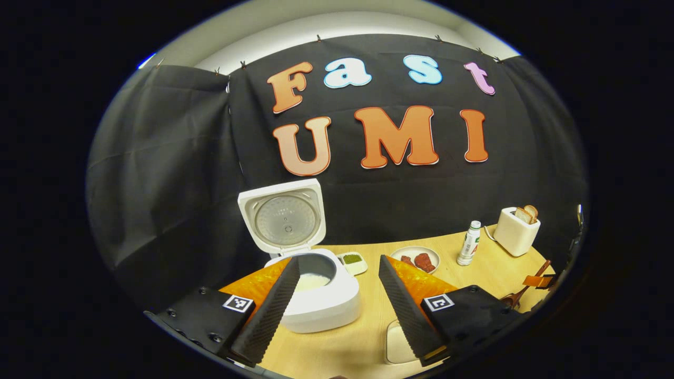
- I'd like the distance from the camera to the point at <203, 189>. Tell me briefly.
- The depth is 62.1 cm.
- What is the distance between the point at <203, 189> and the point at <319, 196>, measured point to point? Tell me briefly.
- They're about 61.0 cm apart.
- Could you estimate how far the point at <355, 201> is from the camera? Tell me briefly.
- Its depth is about 79.7 cm.
